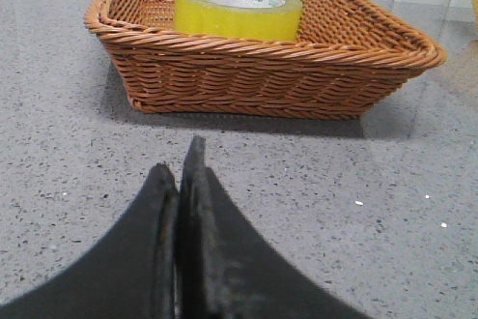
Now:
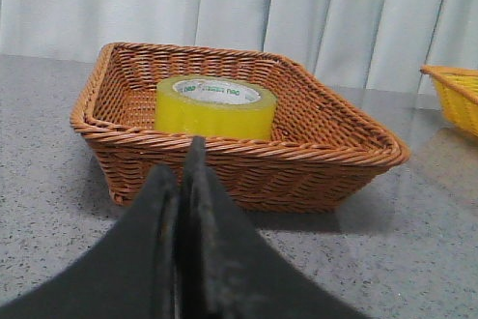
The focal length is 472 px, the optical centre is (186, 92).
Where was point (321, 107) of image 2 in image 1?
[349, 14]
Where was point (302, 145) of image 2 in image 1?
[331, 46]
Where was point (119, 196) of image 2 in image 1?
[138, 102]
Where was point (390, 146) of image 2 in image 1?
[426, 48]
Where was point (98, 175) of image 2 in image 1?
[116, 82]
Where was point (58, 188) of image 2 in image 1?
[76, 93]
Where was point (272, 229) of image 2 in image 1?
[295, 135]
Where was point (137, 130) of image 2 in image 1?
[155, 31]
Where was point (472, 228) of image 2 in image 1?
out of view
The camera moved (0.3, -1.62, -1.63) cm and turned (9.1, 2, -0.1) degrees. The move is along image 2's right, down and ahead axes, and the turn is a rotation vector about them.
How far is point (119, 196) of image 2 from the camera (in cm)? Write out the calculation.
Match in image 1: (138, 102)
Lens distortion: small
With the camera's turn undone = (138, 102) rotated by (-9.1, -2, 0.1) degrees = (120, 178)
Parallax in y = 178 − 196 = -18 px
Pixels from centre = 178 − 92 = 86 px
Depth = (focal length × move down − pixels from centre × move ahead) ÷ parallax = (472 × (-1.62) − 86 × (-1.63)) ÷ (-18) = (-764.64 − (-140.18)) ÷ (-18) = -624.46 ÷ (-18) = 34.7 cm
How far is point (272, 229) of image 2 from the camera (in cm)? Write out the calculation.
Match in image 1: (295, 135)
Lens distortion: small
With the camera's turn undone = (295, 135) rotated by (-9.1, -2, 0.1) degrees = (280, 212)
Parallax in y = 212 − 229 = -17 px
Pixels from centre = 212 − 92 = 120 px
Depth = (focal length × move down − pixels from centre × move ahead) ÷ parallax = (472 × (-1.62) − 120 × (-1.63)) ÷ (-17) = (-764.64 − (-195.6)) ÷ (-17) = -569.04 ÷ (-17) = 33.5 cm
